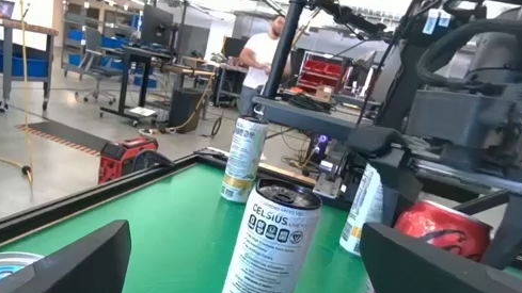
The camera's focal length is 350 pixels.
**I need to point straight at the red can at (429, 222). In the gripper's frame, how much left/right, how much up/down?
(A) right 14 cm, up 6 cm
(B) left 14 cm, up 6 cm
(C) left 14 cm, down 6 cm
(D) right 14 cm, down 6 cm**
D

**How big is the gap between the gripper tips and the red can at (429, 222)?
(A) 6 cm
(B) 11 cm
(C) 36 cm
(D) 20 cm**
D

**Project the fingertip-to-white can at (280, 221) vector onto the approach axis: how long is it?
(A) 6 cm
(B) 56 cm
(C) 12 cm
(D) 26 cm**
C

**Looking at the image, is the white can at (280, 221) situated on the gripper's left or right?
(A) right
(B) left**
A

